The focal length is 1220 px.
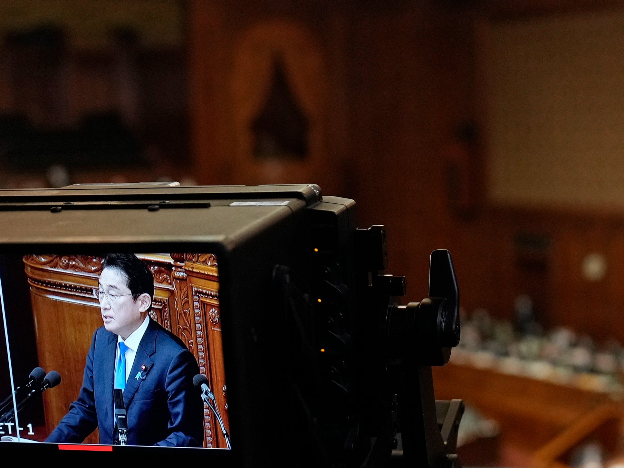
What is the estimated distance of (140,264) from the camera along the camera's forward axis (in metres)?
1.57

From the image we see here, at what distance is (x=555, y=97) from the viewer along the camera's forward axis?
46.1 ft

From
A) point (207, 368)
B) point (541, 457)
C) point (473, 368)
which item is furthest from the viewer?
point (473, 368)

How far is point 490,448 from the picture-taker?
37.7 feet

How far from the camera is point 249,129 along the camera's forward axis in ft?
47.9

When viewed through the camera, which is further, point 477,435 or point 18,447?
point 477,435

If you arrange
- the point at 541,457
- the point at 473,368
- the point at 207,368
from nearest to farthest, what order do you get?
the point at 207,368 < the point at 541,457 < the point at 473,368

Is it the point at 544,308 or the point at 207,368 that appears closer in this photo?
the point at 207,368

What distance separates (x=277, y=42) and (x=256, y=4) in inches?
20.6

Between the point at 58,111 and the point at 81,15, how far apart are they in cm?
118

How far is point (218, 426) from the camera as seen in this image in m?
1.56

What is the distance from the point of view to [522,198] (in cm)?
1463

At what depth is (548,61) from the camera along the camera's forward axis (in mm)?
14081

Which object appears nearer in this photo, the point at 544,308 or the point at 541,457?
the point at 541,457

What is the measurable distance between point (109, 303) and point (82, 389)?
0.45ft

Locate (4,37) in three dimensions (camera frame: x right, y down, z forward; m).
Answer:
(-3.58, -2.28, 14.13)

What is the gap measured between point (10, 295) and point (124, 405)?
0.22m

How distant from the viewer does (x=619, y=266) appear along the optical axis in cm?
1334

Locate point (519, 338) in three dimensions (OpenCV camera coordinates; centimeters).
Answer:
(235, 119, 1383)

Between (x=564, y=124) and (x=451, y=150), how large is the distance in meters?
1.50

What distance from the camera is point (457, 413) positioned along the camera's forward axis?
195 cm

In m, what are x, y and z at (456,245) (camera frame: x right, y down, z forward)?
(1.78, 0.14, 15.02)

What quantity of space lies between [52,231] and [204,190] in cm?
22
